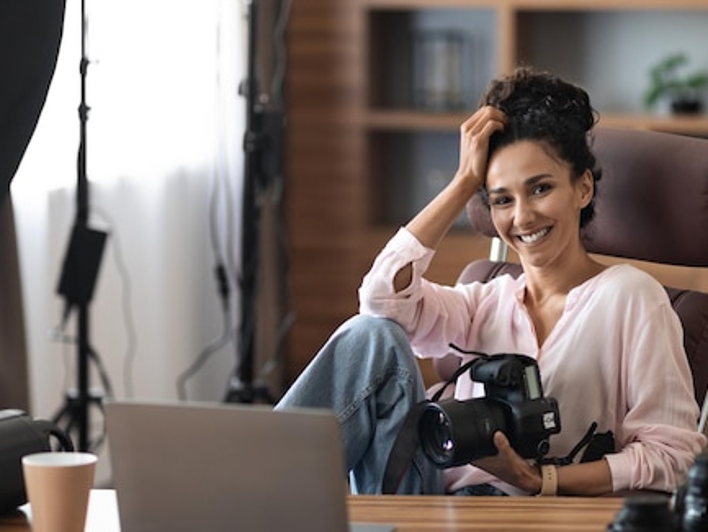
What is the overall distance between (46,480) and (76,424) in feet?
7.65

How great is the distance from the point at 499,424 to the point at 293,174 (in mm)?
3582

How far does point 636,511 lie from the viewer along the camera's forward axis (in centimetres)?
161

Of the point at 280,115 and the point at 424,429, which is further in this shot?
the point at 280,115

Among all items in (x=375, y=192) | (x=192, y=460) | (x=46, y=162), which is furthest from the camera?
(x=375, y=192)

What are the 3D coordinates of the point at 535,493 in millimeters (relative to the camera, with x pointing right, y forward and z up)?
(244, 2285, -306)

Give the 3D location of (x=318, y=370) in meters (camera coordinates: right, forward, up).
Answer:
(-0.05, 2.32, -0.14)

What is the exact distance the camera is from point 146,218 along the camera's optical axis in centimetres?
460

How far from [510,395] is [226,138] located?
121 inches

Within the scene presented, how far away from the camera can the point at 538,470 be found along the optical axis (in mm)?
2287

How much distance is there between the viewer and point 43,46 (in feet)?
9.65

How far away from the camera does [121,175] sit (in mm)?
4458

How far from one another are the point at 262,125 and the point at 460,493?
2.28 m

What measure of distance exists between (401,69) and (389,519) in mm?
4257

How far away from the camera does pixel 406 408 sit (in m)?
2.27

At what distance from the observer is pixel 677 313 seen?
8.84ft

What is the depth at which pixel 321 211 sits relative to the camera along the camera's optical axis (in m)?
5.67

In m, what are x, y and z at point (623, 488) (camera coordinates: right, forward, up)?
(0.37, 2.30, -0.30)

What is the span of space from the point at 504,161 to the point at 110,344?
216cm

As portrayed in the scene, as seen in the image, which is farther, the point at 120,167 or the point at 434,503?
the point at 120,167

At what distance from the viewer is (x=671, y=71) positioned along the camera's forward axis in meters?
5.66

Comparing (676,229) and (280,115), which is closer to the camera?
(676,229)

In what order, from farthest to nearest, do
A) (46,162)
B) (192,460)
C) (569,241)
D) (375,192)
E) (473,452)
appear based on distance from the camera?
(375,192)
(46,162)
(569,241)
(473,452)
(192,460)
